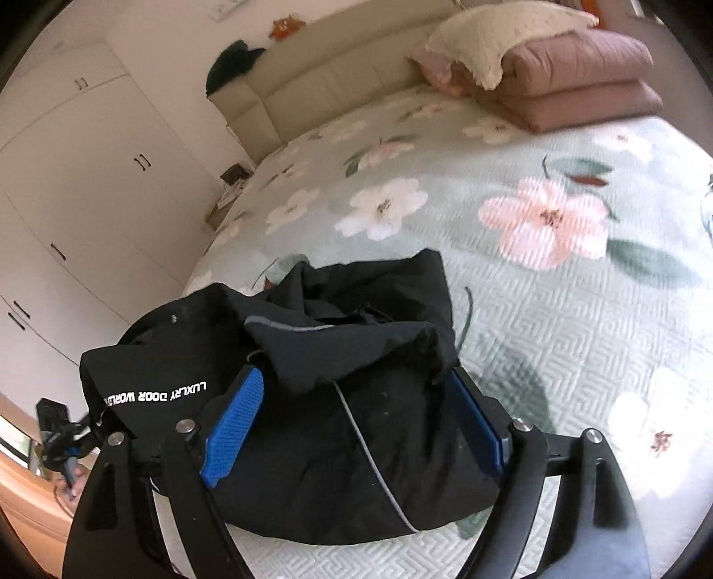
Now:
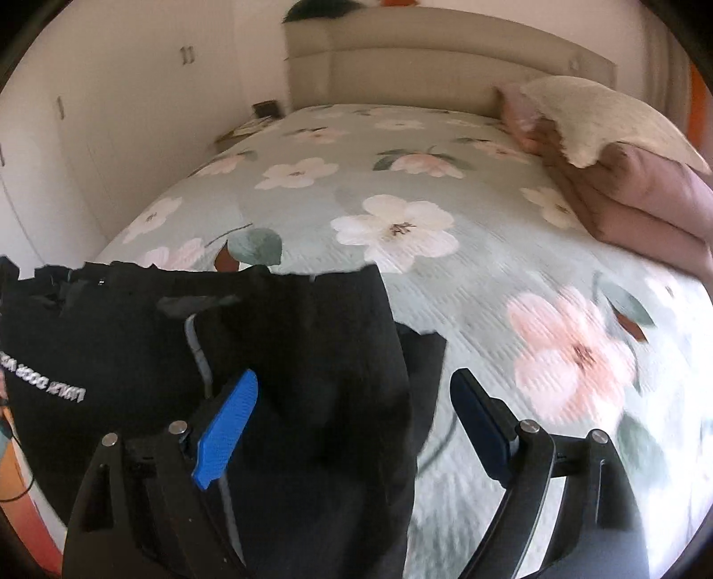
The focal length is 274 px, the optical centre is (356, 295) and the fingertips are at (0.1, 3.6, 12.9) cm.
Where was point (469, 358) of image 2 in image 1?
[464, 258]
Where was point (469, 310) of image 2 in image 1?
[452, 230]
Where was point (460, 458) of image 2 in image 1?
[486, 318]
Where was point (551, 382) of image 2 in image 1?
[532, 244]
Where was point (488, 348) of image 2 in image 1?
[474, 245]
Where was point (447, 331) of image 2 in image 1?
[441, 249]
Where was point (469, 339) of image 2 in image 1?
[459, 247]
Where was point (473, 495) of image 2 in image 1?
[509, 339]
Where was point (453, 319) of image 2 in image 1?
[443, 241]
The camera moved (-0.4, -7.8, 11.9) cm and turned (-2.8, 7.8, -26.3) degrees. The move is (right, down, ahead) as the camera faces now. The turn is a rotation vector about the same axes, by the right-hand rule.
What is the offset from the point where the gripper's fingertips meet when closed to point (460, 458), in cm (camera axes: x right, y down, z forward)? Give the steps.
In image 1: (486, 318)
Lens distortion: too large to triangulate
Depth ≈ 20.6 cm
Right of the camera ≈ 9.7 cm
Down from the camera ≈ 15.1 cm
From the fingertips = (right, down, depth) − fingertips = (9.7, 15.1, 20.6) − (0.1, 3.6, 12.9) = (9.6, 11.5, 7.7) cm
If I closed now, would that point be between the fingertips? no
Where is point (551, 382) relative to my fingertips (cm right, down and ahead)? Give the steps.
In image 1: (532, 244)
Lens distortion: too large to triangulate
Depth ≈ 24.2 cm
Right of the camera ≈ 22.4 cm
Down from the camera ≈ 10.0 cm
From the fingertips = (right, down, depth) − fingertips = (22.4, 10.0, 24.2) − (0.1, 3.6, 12.9) = (22.3, 6.4, 11.3) cm
If I closed now, would that point be between the fingertips? no
